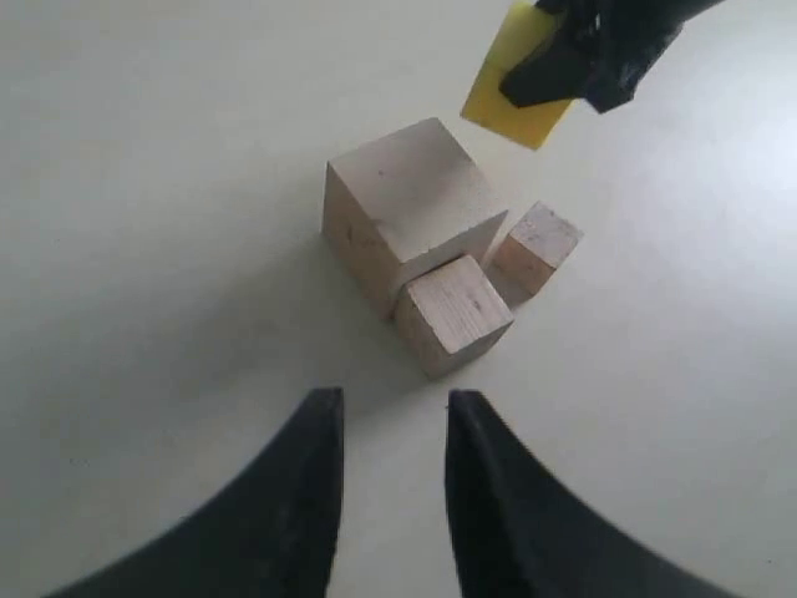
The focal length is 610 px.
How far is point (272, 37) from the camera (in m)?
0.511
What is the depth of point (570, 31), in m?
0.278
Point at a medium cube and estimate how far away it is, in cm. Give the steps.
Position in the image: (453, 310)
Endpoints: (408, 342), (494, 286)
Size in pixels = sqrt((494 - 408)^2 + (342 - 286)^2) = 103 px
Physical size: about 6.5 cm
Depth = focal length * physical size / size in pixels = 610 * 6.5 / 103 = 38.5 cm
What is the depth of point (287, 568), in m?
0.063
